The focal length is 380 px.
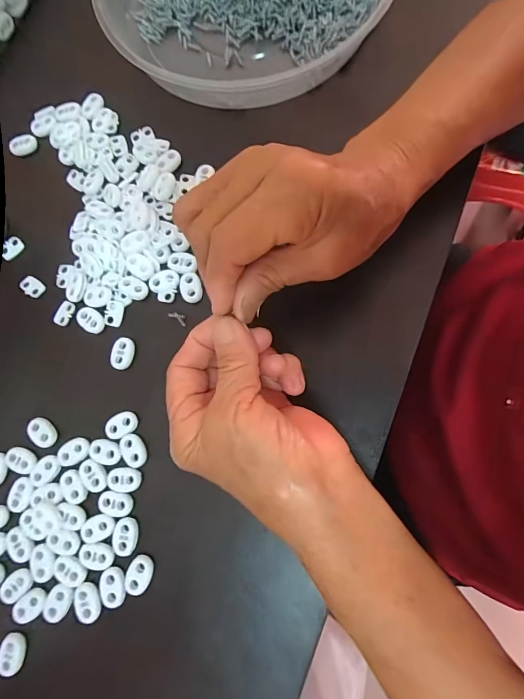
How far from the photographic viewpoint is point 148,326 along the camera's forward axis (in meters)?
0.272

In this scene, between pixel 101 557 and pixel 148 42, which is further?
pixel 148 42

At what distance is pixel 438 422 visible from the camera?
0.300 metres

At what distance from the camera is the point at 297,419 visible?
19.6cm

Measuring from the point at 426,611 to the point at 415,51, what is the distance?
379 millimetres

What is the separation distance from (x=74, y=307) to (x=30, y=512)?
0.471 feet

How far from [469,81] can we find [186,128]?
20.0cm

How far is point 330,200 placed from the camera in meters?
0.155

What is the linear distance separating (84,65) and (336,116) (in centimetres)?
27.8

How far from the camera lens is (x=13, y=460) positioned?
25.9cm

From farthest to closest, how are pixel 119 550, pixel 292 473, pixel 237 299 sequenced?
1. pixel 119 550
2. pixel 237 299
3. pixel 292 473

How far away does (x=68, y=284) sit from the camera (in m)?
0.279

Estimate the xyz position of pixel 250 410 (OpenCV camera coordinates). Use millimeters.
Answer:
(-6, 28, 176)

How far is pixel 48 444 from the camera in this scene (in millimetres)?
259

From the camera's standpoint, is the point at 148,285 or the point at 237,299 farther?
the point at 148,285

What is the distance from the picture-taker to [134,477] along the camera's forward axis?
9.80 inches

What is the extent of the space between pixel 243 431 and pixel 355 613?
9.6 centimetres

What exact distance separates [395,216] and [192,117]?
0.671 ft

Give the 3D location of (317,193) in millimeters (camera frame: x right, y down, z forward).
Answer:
(22, -63, 151)

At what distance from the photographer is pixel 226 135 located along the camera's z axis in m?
0.289

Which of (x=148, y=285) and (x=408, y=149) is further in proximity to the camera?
(x=148, y=285)

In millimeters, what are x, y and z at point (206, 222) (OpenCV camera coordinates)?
(-27, -61, 178)

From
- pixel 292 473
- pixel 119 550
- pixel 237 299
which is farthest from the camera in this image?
pixel 119 550
